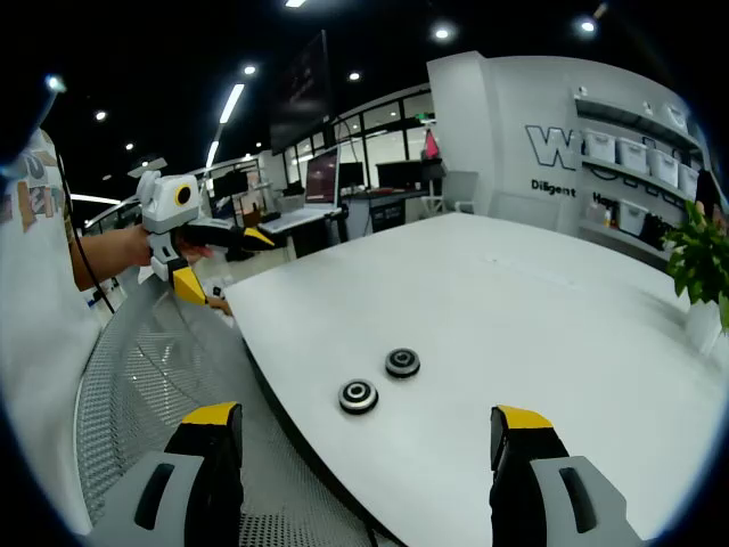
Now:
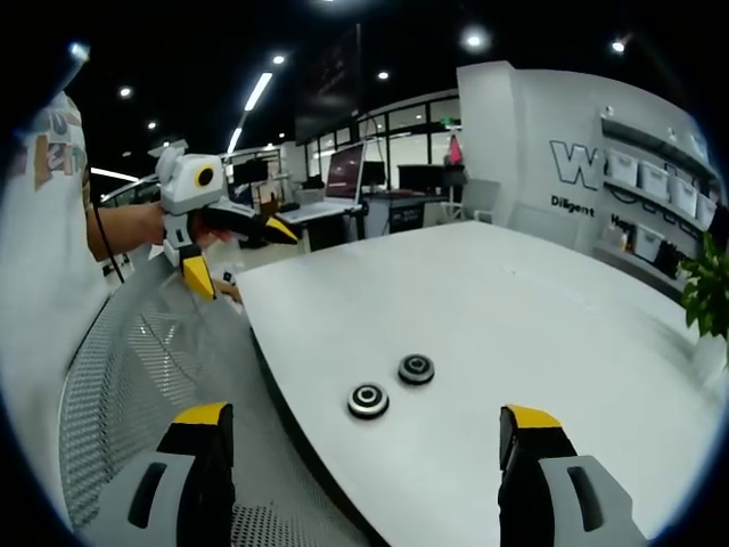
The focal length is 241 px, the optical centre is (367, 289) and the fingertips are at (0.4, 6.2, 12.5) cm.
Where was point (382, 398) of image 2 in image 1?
[371, 393]
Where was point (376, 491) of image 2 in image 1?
[372, 485]
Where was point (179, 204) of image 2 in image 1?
[161, 223]
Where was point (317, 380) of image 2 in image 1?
[308, 380]
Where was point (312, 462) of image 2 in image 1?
[312, 460]
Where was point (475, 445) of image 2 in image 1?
[466, 434]
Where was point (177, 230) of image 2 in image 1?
[162, 247]
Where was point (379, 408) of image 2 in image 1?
[368, 403]
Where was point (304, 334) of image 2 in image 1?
[294, 338]
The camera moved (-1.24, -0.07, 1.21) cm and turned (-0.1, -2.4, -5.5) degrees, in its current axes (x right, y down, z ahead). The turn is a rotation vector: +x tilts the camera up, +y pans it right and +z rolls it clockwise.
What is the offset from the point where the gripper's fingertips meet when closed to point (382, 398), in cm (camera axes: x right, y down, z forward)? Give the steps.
In image 1: (371, 393)
Lens distortion: too large to triangulate
Estimated depth ≈ 23.1 cm
Right of the camera ≈ 1.5 cm
Down from the camera ≈ 11.2 cm
Offset = (right, down, depth) - fingertips = (1.5, 11.2, 23.1) - (0.4, 6.2, 12.5) = (1.1, 5.0, 10.6) cm
Between the fingers? no
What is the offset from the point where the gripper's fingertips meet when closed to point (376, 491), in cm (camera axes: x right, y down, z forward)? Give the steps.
In image 1: (372, 485)
Lens distortion: too large to triangulate
Estimated depth ≈ 15.4 cm
Right of the camera ≈ 0.8 cm
Down from the camera ≈ 17.5 cm
Offset = (right, down, depth) - fingertips = (0.8, 17.5, 15.4) - (0.4, 6.2, 12.5) = (0.4, 11.3, 2.9) cm
Between the fingers? no
